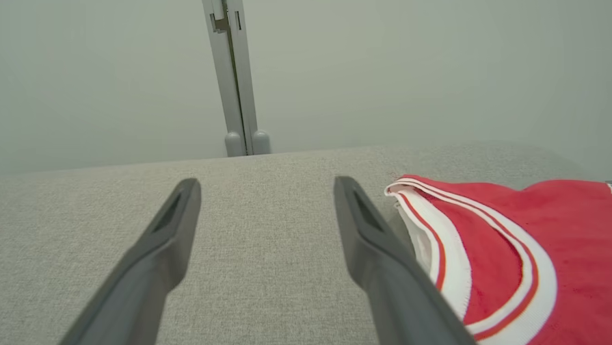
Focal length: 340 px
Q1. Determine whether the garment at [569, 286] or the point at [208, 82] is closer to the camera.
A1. The closer one is the garment at [569, 286].

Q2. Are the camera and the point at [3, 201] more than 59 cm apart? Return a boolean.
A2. False

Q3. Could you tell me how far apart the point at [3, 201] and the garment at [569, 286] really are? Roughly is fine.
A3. About 55 cm.

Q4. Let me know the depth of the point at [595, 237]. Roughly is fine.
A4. Looks like 23 cm.

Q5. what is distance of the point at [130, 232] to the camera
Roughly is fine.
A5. 31 cm from the camera.

